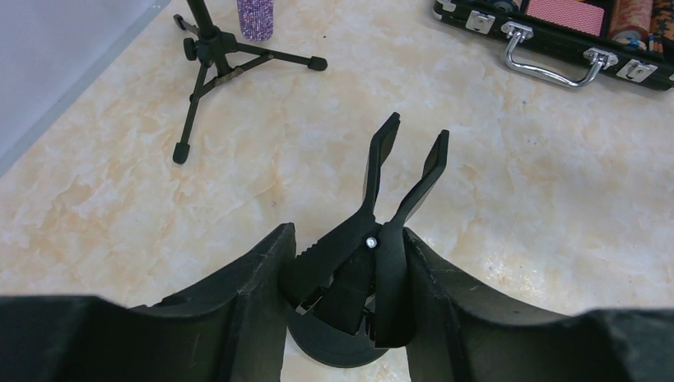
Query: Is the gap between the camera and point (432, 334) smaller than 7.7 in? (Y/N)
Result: Y
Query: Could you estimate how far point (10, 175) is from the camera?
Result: 37 cm
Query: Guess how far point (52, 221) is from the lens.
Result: 35 cm
